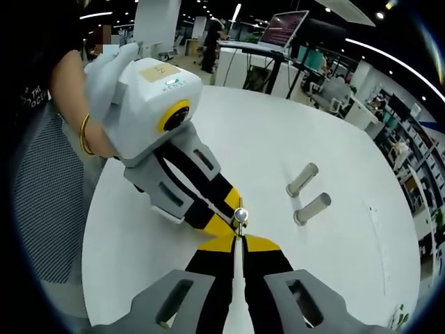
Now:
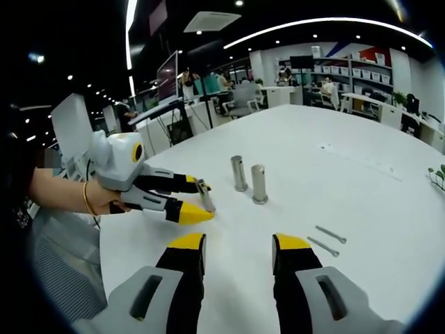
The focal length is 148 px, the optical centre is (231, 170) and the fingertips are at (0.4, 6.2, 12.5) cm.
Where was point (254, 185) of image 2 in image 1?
[308, 206]
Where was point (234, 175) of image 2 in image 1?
[297, 178]
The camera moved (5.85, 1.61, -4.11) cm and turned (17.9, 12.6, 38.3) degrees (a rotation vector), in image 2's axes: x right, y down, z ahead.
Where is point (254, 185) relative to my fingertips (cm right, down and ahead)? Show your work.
In image 1: (308, 206)
Lens distortion: too large to triangulate
Depth ≈ 22.2 cm
Right of the camera = (x - centre x) · depth / focal length = (254 - 231) · 22.2 / 148 = 3.4 cm
Down from the camera = (y - centre y) · depth / focal length = (185 - 170) · 22.2 / 148 = 2.2 cm
From the fingertips = (right, down, depth) - fingertips = (3.4, 2.2, 22.2) - (0.4, 6.2, 12.5) = (3.0, -4.0, 9.7) cm
Between the fingers? no
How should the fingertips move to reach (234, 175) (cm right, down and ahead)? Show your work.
In image 1: (297, 178)
Lens distortion: too large to triangulate
Depth ≈ 26.0 cm
Right of the camera = (x - centre x) · depth / focal length = (234 - 231) · 26.0 / 148 = 0.5 cm
Down from the camera = (y - centre y) · depth / focal length = (175 - 170) · 26.0 / 148 = 0.9 cm
From the fingertips = (right, down, depth) - fingertips = (0.5, 0.9, 26.0) - (0.4, 6.2, 12.5) = (0.1, -5.3, 13.5) cm
Between the fingers? no
